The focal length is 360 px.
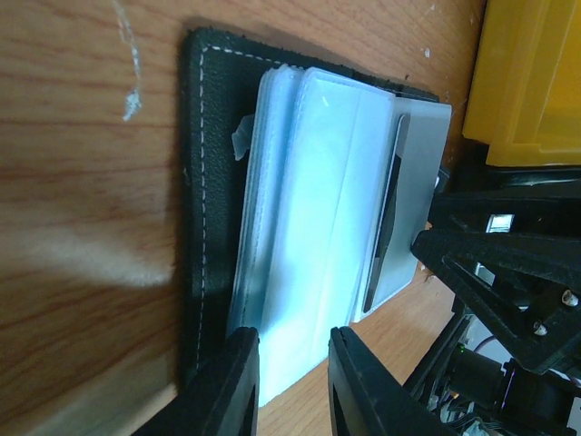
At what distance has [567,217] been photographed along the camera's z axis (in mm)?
171

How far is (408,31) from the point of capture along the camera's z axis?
5.56 inches

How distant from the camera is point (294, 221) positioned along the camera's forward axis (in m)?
0.09

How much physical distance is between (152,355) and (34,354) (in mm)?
26

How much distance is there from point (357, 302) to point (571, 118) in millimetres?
269

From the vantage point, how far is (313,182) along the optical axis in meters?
0.09

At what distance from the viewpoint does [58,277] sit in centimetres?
6.0

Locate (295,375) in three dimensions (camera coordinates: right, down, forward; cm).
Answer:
(0.3, 5.0, 11.4)

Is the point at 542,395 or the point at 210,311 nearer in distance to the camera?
the point at 210,311

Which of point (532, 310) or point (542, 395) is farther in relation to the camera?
point (542, 395)

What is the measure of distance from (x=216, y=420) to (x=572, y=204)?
0.19 m

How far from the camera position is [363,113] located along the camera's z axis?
10.1 cm

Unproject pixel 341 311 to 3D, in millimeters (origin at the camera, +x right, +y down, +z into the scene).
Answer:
(20, 34, 131)

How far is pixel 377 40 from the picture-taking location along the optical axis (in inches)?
4.89

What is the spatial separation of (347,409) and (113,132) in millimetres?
71

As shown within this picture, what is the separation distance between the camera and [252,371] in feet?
0.28

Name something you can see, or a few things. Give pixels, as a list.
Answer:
- clear pockets (292, 381)

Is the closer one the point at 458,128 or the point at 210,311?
the point at 210,311
